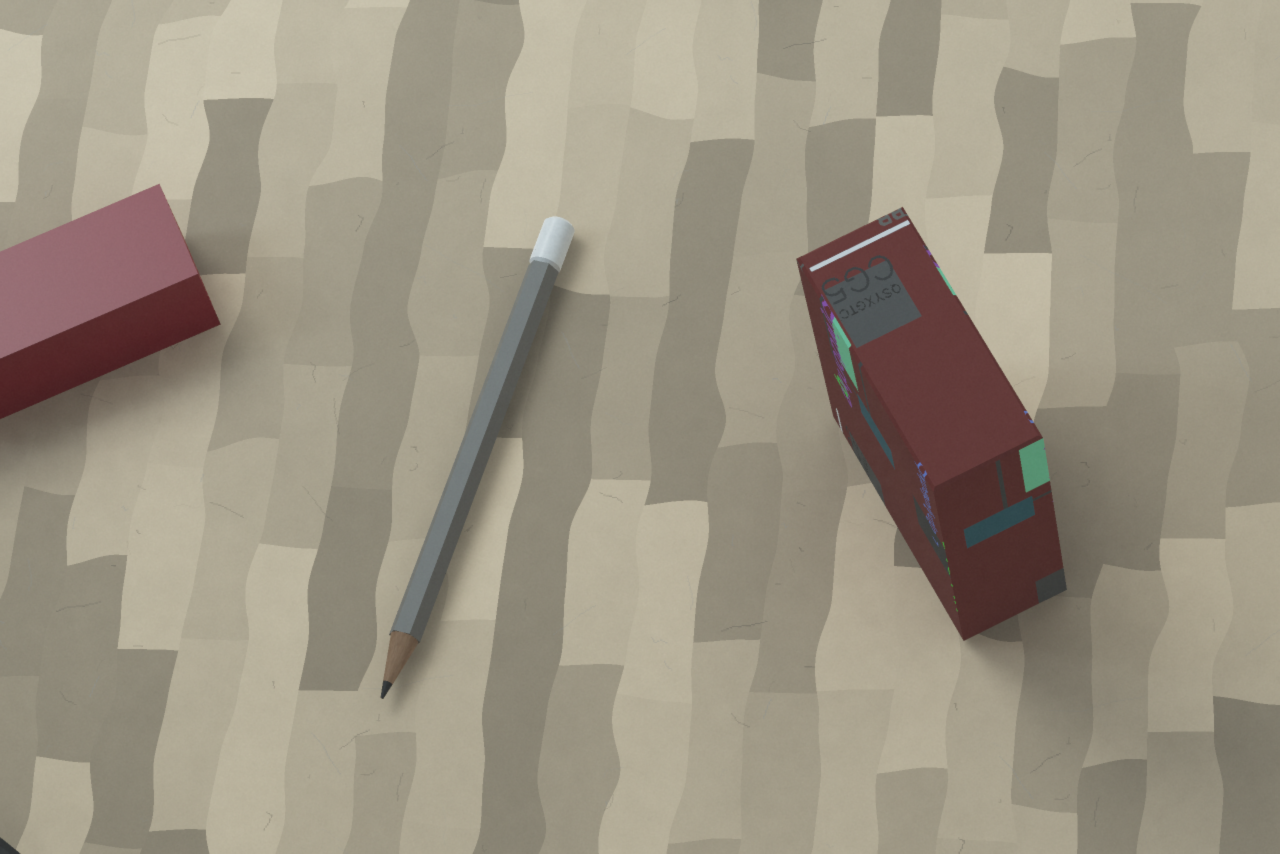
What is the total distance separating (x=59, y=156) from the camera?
4.139 ft

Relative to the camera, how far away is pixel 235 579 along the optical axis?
1.192m

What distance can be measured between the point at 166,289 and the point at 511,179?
0.319ft

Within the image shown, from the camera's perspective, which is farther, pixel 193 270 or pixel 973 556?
pixel 193 270

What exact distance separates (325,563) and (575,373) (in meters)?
0.081

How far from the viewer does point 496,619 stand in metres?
1.175

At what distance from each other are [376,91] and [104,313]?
104mm

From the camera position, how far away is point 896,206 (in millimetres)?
1215

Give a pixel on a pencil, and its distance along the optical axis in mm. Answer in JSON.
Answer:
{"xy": [477, 445], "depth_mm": 1191}

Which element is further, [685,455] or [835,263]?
[685,455]

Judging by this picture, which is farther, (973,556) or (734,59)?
(734,59)

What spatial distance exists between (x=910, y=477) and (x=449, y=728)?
5.44 inches

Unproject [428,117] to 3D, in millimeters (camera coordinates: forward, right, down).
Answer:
(1250, -56, -82)

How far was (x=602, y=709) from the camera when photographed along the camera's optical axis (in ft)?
3.801

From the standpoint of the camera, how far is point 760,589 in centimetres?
116.8

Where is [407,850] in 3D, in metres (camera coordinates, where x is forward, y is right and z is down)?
(1.148, -0.057, 0.103)

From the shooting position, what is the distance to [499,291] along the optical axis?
1221 millimetres

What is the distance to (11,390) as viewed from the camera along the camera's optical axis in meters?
1.216
